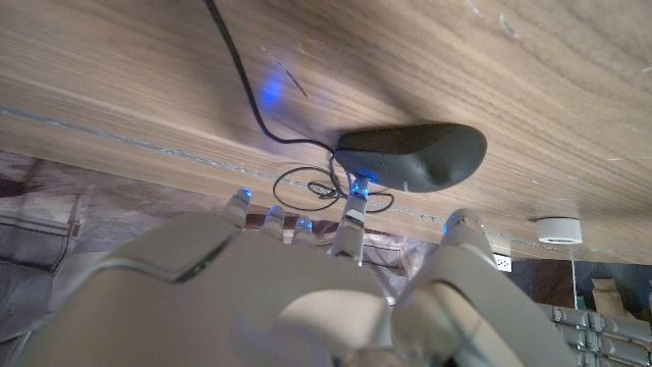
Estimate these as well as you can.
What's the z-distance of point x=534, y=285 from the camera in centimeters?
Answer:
82.6 centimetres
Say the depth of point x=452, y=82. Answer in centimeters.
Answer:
11.3 centimetres
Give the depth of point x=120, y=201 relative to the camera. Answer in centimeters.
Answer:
43.5 centimetres
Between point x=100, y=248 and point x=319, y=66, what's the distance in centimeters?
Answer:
51.1 centimetres
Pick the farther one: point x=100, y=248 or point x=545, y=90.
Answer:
point x=100, y=248
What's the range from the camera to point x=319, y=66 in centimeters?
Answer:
11.6 centimetres
